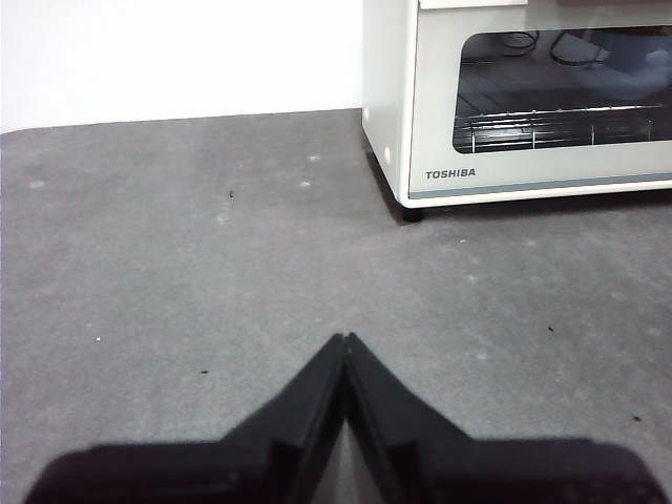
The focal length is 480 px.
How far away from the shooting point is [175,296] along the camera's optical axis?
0.343m

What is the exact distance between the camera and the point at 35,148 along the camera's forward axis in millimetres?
601

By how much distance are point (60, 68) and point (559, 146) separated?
0.619m

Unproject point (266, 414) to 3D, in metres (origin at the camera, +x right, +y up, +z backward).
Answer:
(-0.014, -0.030, -0.088)

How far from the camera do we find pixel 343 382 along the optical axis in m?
0.110

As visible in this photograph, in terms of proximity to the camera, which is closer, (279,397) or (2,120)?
(279,397)

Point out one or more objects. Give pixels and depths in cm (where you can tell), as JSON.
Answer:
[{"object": "wire rack", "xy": [557, 125]}, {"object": "Toshiba toaster oven", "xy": [441, 138], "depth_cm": 37.6}]

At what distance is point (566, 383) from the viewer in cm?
27.0

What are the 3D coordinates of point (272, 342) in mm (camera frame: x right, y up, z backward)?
(-45, -57, -302)

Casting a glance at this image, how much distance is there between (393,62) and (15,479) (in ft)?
1.175

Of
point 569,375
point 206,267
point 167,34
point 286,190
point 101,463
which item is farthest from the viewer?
point 167,34

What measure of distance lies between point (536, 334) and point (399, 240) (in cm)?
13.8

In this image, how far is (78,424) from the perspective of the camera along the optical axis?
0.829ft

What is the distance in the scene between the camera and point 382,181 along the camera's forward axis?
1.646 ft

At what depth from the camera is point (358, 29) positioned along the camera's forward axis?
25.75 inches

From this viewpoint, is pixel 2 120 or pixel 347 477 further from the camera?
pixel 2 120

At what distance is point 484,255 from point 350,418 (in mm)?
293

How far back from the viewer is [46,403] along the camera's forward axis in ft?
0.868
